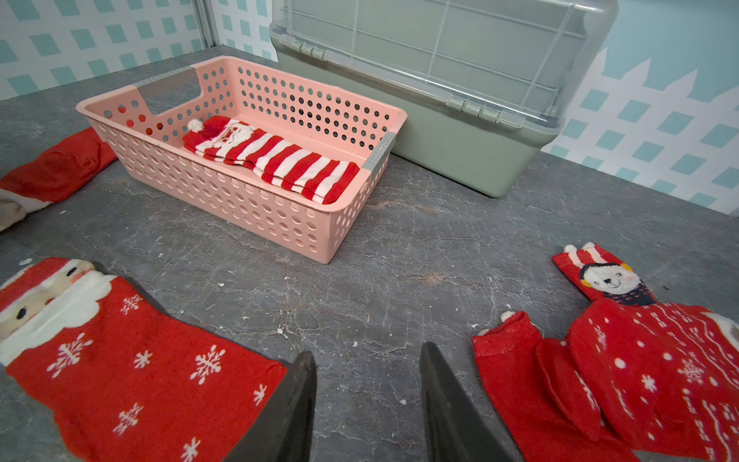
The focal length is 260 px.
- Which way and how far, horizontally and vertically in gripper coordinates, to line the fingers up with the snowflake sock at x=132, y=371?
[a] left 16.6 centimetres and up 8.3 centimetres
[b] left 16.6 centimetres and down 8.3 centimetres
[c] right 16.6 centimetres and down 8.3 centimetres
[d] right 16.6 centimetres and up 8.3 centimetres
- b
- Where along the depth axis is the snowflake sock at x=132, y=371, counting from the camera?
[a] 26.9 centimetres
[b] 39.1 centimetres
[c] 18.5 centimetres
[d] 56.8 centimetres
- c
